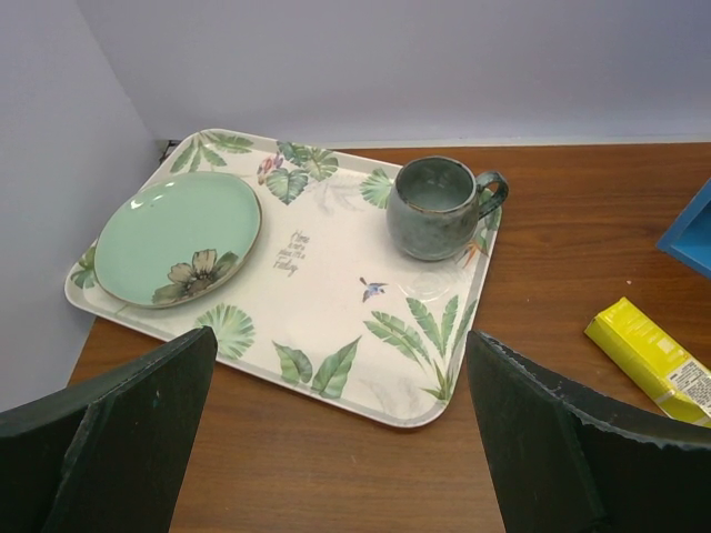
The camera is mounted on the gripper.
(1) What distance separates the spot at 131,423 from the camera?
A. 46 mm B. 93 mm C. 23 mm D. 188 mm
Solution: B. 93 mm
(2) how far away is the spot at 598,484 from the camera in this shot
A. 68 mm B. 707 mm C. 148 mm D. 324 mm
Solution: A. 68 mm
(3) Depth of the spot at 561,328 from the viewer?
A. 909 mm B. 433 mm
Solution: B. 433 mm
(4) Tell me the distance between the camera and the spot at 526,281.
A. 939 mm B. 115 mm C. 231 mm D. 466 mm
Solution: D. 466 mm
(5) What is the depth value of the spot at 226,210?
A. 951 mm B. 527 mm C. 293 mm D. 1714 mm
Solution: B. 527 mm
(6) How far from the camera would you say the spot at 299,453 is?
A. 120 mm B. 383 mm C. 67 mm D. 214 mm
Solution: B. 383 mm
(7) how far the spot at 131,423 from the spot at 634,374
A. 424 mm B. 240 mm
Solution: A. 424 mm
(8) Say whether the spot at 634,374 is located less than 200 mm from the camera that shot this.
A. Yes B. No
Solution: B. No
